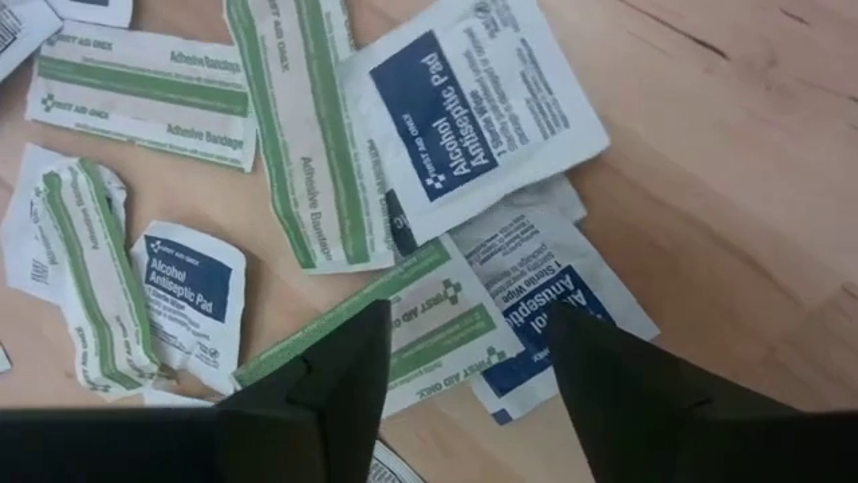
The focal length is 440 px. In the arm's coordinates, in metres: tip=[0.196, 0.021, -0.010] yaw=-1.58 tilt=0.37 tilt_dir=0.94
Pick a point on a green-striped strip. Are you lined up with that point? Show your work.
Green-striped strip: at (426, 318)
Where the gripper would land: (476, 316)
Offset right in the picture ≈ -0.013 m
Offset up in the picture ≈ -0.002 m
Picture right, in the arm's axes = (cos(yaw), sin(yaw)) = (cos(-1.58), sin(-1.58)) = (-0.009, -1.000)
Picture up, in the arm's axes = (-sin(yaw), cos(yaw)) = (1.000, -0.009)
Move = offset right · picture right + offset up · picture up = -0.013 · (-0.009, -1.000) + (-0.002) · (1.000, -0.009) = (-0.002, 0.013) m
Target = tip + move = (0.196, 0.021) + (-0.002, 0.013) = (0.194, 0.034) m
Distance to move = √((-0.002)² + 0.013²) = 0.013 m
Lined up (within 0.02 m)? 0.013 < 0.02, so yes
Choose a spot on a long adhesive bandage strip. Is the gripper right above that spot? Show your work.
Long adhesive bandage strip: at (302, 149)
Where the gripper would land: (476, 316)
Offset right in the picture ≈ -0.050 m
Offset up in the picture ≈ 0.044 m
Picture right, in the arm's axes = (cos(yaw), sin(yaw)) = (cos(-1.58), sin(-1.58)) = (-0.009, -1.000)
Picture up, in the arm's axes = (-sin(yaw), cos(yaw)) = (1.000, -0.009)
Move = offset right · picture right + offset up · picture up = -0.050 · (-0.009, -1.000) + 0.044 · (1.000, -0.009) = (0.044, 0.050) m
Target = tip + move = (0.196, 0.021) + (0.044, 0.050) = (0.240, 0.071) m
Distance to move = √(0.044² + 0.050²) = 0.067 m
Lined up (within 0.02 m)? 0.067 ≥ 0.02, so no
